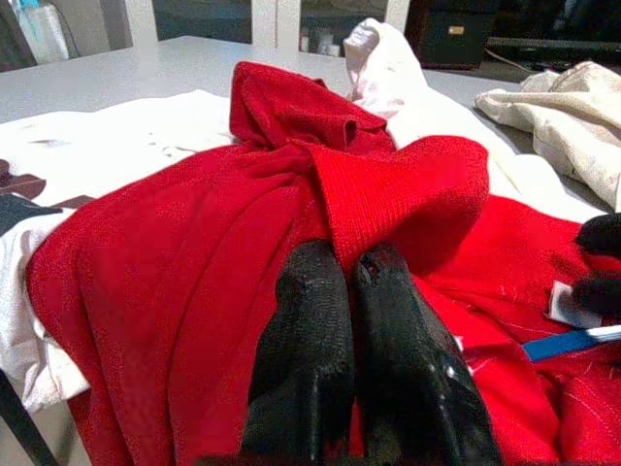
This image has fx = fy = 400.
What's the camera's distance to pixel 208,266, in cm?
Approximately 19.9 centimetres
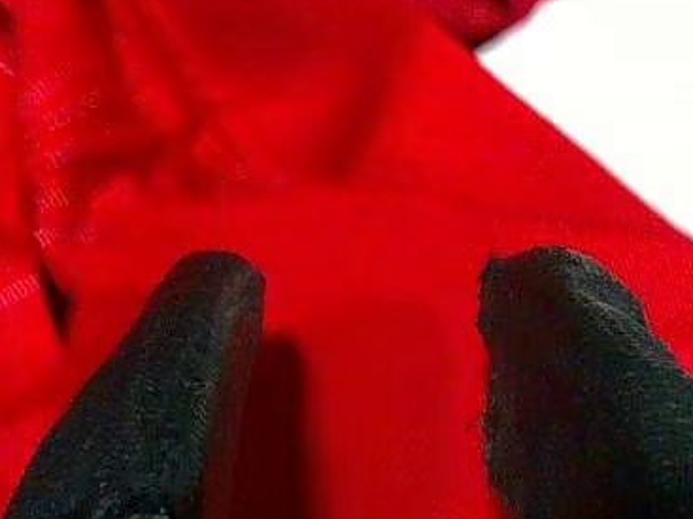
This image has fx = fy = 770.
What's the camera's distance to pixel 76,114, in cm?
Approximately 17.3 centimetres
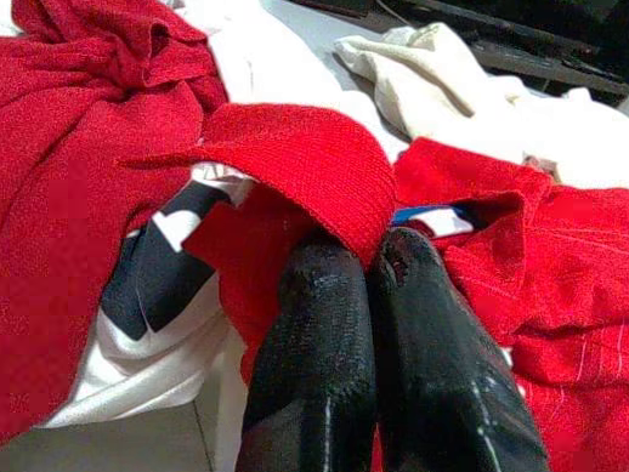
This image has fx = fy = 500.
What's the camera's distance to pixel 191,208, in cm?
Approximately 22.3 centimetres
